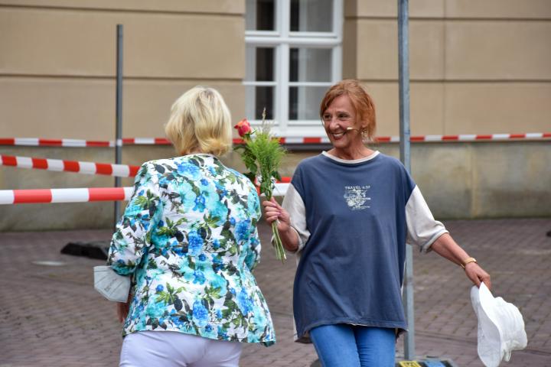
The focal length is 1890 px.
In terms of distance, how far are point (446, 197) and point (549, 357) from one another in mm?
11471

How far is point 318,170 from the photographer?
7.03 meters

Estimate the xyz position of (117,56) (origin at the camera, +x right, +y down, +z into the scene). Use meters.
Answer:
(-1.41, -1.14, 16.88)

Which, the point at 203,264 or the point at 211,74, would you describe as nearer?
the point at 203,264

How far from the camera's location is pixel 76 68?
20.6 meters

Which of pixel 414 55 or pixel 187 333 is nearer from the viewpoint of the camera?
pixel 187 333

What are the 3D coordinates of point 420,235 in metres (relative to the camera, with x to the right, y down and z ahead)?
(0.55, 0.20, 7.15)

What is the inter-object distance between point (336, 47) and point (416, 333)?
1091cm

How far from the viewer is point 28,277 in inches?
630

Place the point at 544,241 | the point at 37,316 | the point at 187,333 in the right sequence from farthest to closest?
the point at 544,241 > the point at 37,316 > the point at 187,333

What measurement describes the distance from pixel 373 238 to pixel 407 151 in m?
3.40

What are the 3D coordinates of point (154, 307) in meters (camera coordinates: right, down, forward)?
(-0.39, 0.40, 6.13)

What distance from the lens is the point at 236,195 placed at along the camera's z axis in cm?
646

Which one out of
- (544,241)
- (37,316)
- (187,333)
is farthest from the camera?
(544,241)

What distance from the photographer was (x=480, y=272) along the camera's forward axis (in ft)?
22.9

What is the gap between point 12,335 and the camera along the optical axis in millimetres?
12357

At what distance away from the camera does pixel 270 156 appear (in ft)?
23.2

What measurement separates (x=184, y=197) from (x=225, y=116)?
438 millimetres

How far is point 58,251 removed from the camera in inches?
730

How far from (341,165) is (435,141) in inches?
629

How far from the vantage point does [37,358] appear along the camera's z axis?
11.3m

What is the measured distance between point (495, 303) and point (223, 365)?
44.0 inches

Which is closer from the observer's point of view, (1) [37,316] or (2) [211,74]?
(1) [37,316]
